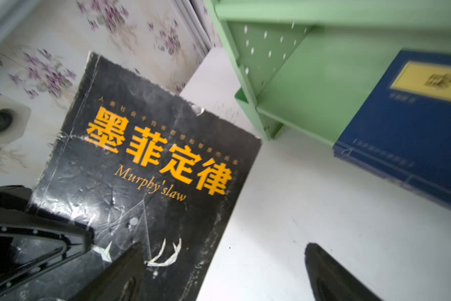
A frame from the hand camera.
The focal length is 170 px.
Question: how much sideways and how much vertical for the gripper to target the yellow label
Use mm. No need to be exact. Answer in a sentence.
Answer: Centering the claw on the yellow label means moving it 214 millimeters to the right and 76 millimeters up.

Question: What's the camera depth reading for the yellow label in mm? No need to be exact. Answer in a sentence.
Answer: The distance between the lens and the yellow label is 185 millimeters.

